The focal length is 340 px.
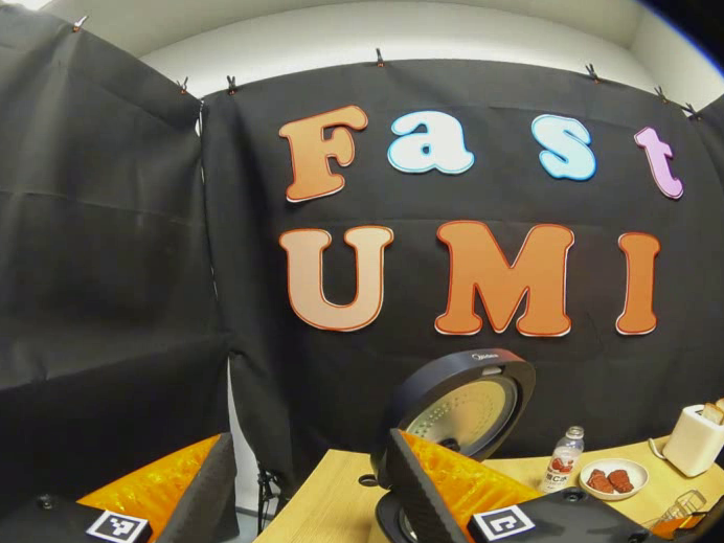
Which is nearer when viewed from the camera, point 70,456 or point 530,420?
point 70,456

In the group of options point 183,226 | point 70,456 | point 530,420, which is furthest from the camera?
point 183,226

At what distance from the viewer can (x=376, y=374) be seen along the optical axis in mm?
852

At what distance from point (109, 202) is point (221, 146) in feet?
1.655

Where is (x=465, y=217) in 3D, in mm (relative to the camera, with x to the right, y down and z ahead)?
(265, -157, 816)

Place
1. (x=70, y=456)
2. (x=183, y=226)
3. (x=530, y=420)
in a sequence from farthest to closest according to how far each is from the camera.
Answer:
(x=183, y=226), (x=530, y=420), (x=70, y=456)

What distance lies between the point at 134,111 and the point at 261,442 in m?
1.286

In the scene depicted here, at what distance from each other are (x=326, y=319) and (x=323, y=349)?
0.099 metres

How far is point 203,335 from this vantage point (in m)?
0.891

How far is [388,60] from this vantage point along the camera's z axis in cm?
93.1

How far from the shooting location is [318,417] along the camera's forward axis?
93.6cm

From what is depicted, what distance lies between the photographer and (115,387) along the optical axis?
53.1cm

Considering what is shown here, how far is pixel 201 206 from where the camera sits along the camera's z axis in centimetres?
98.2

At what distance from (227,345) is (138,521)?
40.56 inches

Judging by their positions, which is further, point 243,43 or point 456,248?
point 243,43

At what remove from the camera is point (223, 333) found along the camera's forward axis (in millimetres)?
988

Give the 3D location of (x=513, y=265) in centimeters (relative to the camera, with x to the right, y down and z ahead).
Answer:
(37.5, -2.3, 76.9)

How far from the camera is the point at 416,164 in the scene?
0.860 meters

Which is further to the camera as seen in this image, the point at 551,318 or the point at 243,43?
the point at 243,43

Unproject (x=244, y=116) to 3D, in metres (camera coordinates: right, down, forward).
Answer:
(-0.375, -0.616, 0.989)

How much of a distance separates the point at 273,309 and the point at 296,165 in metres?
0.504

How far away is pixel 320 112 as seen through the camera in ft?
3.071

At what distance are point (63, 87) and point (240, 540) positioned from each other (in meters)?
1.969
